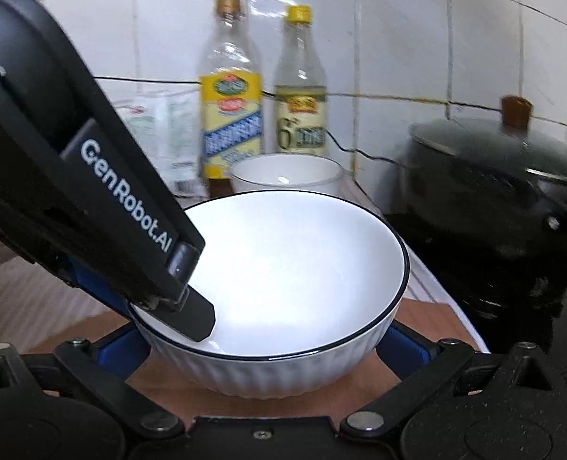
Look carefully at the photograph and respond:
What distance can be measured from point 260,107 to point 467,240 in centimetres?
25.8

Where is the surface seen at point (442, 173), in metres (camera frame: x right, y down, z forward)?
(0.142, -0.050, 0.287)

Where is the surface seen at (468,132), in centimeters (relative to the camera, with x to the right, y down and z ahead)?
(19.9, -10.5, 32.9)

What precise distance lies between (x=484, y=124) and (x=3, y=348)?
44.5cm

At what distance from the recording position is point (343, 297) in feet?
0.462

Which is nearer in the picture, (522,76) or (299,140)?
(299,140)

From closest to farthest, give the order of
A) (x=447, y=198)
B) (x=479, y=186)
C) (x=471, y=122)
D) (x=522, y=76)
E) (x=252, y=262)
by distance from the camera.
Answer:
1. (x=252, y=262)
2. (x=479, y=186)
3. (x=447, y=198)
4. (x=471, y=122)
5. (x=522, y=76)

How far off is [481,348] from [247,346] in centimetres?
15.2

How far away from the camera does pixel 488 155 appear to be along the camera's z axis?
25.6 centimetres

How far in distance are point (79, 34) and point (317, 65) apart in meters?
0.322

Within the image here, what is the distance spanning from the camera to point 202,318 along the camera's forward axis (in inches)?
4.11

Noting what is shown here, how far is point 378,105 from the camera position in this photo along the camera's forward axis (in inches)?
17.67

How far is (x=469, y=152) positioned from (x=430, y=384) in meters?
0.253

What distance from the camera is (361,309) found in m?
0.129

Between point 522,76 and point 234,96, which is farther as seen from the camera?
point 522,76

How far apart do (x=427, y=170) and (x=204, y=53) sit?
0.992ft

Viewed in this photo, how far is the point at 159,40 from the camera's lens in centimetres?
38.4

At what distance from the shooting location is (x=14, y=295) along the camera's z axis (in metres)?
0.227

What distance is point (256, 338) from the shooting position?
140mm

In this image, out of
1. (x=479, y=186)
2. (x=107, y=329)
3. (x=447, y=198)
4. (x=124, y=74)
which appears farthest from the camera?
(x=124, y=74)

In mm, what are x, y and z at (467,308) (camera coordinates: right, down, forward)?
(176, 73, 296)

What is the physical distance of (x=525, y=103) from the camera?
0.280 metres

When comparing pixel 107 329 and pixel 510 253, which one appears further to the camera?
pixel 510 253
